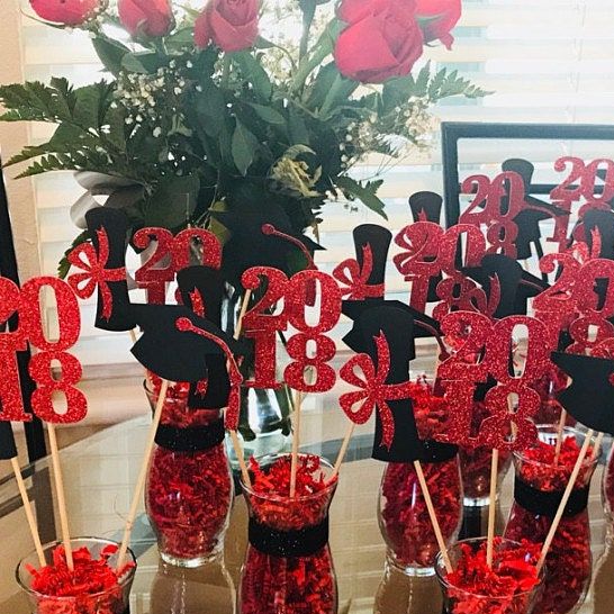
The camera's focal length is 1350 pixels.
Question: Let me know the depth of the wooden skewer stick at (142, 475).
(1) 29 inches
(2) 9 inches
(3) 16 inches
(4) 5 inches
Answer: (1) 29 inches

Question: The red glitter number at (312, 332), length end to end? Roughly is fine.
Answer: 3 inches

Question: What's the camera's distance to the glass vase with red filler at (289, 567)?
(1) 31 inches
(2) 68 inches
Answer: (1) 31 inches

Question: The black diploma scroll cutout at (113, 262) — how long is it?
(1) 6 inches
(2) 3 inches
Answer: (2) 3 inches

